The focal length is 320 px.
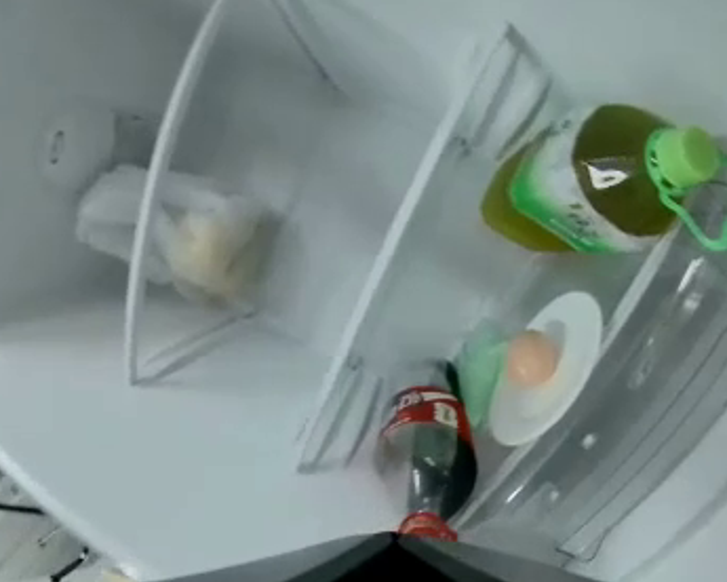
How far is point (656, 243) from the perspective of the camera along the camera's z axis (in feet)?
0.592

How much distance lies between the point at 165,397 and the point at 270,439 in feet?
0.406

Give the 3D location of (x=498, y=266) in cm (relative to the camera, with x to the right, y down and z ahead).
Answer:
(20.4, -4.4, 47.2)

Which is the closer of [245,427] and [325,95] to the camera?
[245,427]

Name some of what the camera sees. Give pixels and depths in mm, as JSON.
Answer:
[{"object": "plate", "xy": [570, 334], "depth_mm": 233}]

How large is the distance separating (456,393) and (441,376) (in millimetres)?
45

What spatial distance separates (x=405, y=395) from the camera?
34.1 centimetres

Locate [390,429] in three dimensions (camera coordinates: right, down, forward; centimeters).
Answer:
(2.6, 13.6, 29.4)

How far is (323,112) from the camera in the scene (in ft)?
1.632

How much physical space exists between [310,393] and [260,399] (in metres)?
0.078

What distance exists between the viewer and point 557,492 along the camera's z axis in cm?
20.3

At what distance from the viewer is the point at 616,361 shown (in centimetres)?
19.2

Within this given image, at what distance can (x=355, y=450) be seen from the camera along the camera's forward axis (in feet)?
1.116

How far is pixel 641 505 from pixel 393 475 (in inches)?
10.07

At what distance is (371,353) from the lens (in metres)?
0.538

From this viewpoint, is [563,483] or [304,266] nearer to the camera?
[563,483]

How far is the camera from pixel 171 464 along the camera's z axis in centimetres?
23.3
